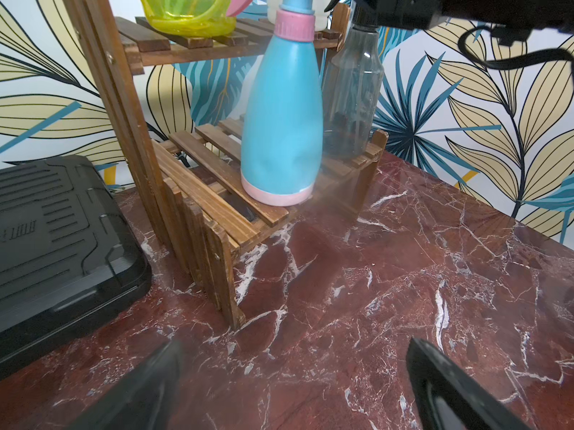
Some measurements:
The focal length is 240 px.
To get the yellow bottle at (192, 18) straight ahead of the gripper, up or down in its camera view?
up
The gripper must shift which way to line up with the shelf rack at (207, 218), left or right?
left
How much does the wrist need to advance for the fingertips to be even with the shelf rack at (207, 218)?
0.141 metres
distance camera the yellow bottle at (192, 18)
0.203 metres
Before grasping the yellow bottle at (192, 18), should you move the gripper right? Answer yes or no.
no
